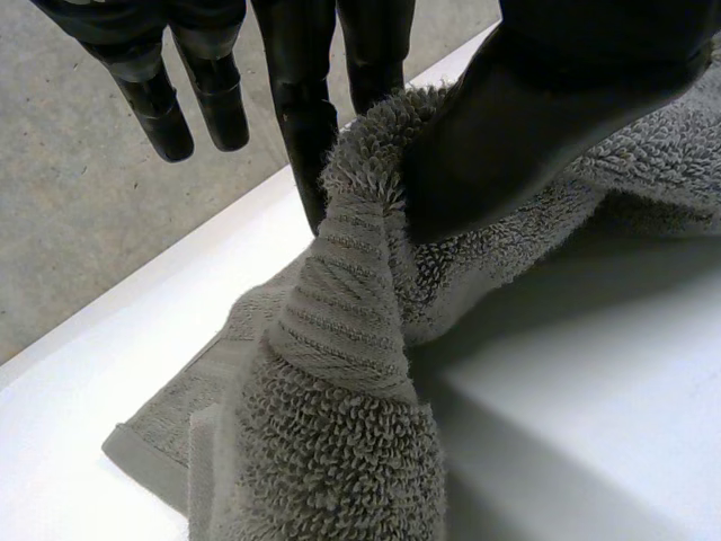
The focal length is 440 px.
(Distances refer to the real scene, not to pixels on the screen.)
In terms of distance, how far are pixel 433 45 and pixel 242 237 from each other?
1.815ft

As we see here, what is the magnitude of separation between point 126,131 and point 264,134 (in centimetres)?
19.9

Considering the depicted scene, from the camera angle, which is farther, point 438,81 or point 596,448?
point 438,81

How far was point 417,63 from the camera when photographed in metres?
0.82

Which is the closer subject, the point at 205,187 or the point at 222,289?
the point at 222,289

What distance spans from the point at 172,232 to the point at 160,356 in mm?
354

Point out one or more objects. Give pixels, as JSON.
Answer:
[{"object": "towel", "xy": [339, 428]}]

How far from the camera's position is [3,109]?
546mm

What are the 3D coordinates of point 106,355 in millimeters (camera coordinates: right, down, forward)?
(-243, 77, 419)

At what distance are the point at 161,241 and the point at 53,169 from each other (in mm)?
164

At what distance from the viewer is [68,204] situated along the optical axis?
1.978ft

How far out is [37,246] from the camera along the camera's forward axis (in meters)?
0.60

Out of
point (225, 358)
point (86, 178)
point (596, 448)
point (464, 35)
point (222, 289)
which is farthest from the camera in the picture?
point (464, 35)

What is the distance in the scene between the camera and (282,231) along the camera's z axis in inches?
20.16

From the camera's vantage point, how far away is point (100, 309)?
590mm

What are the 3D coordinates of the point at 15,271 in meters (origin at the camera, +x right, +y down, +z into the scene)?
(-0.467, -0.004, 0.591)

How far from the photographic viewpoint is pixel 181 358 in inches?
13.98

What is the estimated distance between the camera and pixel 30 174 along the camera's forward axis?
0.57 meters
